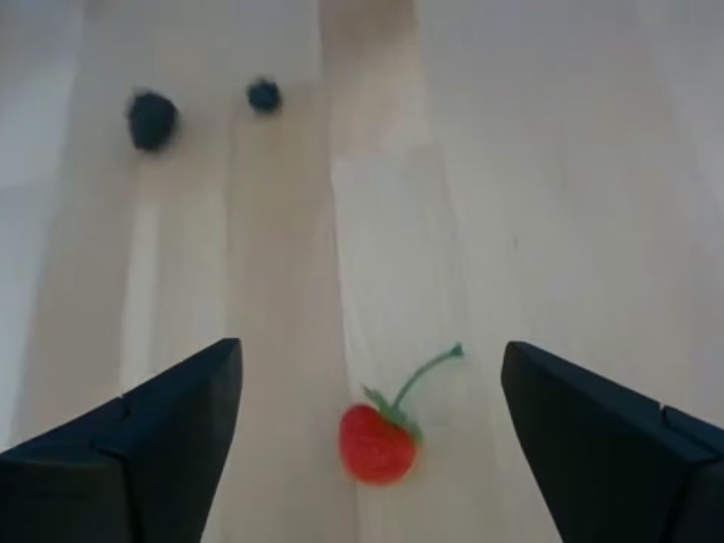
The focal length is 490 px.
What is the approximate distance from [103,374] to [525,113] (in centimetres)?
21.4

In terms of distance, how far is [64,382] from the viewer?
20.1cm

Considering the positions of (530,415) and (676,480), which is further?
(530,415)

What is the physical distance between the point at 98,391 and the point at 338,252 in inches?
4.60

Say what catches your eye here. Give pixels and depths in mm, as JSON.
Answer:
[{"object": "green stem", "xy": [404, 389], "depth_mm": 181}]

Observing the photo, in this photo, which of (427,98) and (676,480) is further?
(427,98)

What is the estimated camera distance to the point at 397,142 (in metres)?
0.222

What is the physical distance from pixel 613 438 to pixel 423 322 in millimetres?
118

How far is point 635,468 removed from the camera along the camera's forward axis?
0.068 metres

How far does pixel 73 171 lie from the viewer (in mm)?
247

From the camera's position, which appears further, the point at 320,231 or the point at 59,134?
the point at 59,134

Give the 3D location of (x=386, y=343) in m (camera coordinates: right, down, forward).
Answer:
(0.009, 0.027, 0.188)

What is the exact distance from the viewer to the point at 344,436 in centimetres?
17.0

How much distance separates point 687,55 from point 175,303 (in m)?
0.243

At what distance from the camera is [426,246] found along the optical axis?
0.201 metres

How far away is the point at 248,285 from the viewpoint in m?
0.206

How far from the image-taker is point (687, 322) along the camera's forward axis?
17.6 centimetres

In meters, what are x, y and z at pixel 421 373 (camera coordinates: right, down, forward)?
(0.022, 0.038, 0.182)
